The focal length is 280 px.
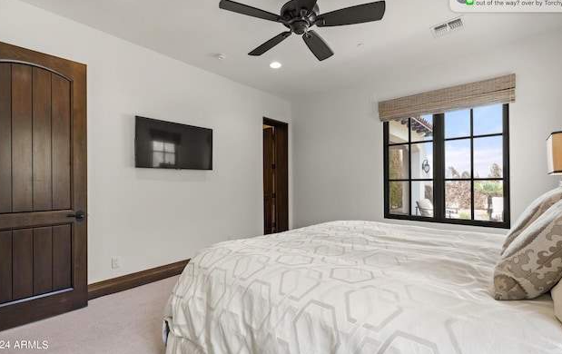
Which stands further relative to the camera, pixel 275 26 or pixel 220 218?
pixel 220 218

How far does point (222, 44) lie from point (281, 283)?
9.16ft

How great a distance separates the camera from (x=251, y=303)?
1.12 m

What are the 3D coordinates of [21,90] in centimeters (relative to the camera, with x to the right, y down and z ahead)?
(-206, -69, 216)

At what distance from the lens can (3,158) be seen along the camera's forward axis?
2071mm

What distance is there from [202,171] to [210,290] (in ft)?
8.43

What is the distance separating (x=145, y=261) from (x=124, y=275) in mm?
249

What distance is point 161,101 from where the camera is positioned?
3305 millimetres

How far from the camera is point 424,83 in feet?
11.9

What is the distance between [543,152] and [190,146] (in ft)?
12.8

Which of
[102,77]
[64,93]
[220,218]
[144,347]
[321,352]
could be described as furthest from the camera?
[220,218]

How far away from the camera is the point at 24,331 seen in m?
2.02

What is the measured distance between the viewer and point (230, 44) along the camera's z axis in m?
3.04

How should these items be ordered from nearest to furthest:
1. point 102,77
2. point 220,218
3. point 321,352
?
point 321,352
point 102,77
point 220,218

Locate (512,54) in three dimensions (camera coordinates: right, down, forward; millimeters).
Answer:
(2511, -1326, 3048)

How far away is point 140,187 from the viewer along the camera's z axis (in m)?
3.09

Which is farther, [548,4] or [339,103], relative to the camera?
[339,103]

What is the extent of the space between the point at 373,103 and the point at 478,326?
374cm

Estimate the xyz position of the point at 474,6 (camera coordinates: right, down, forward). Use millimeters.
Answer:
(1681, -1482, 2440)

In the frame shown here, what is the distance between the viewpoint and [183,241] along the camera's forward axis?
350cm

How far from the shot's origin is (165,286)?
2.93 metres

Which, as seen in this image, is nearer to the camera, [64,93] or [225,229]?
[64,93]

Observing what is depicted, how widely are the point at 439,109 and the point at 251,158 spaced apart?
8.77ft
